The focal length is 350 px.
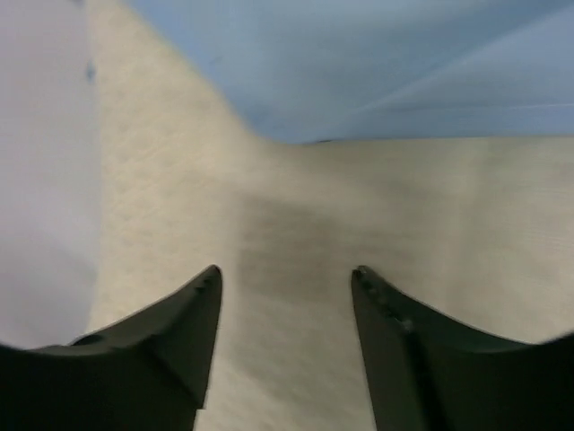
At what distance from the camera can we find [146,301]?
199 mm

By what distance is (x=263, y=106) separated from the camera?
15.7cm

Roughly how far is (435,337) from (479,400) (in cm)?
1.9

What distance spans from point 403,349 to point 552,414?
0.04 meters

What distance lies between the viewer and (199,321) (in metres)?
0.11

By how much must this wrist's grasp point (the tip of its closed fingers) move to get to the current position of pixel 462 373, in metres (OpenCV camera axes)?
(0.028, 0.001, -0.095)

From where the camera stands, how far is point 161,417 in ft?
0.25

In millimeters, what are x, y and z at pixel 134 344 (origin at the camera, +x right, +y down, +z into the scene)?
(-31, 25, 69)

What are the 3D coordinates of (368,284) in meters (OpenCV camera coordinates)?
(0.026, 0.023, 0.120)

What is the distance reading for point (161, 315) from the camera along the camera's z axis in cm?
9.1

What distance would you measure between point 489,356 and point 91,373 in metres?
0.06

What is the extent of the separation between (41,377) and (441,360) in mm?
61

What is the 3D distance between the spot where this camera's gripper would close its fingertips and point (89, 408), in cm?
9.8

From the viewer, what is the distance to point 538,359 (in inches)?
1.64

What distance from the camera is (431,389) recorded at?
66mm

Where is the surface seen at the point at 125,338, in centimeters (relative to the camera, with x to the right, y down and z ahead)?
(-3.5, 2.6, 7.4)

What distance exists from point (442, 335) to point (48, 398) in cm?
7.1

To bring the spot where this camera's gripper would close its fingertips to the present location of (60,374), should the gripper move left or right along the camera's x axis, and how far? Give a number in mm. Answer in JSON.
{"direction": "left", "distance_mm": 28}

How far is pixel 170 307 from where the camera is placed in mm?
97

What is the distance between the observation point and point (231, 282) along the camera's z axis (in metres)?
0.17
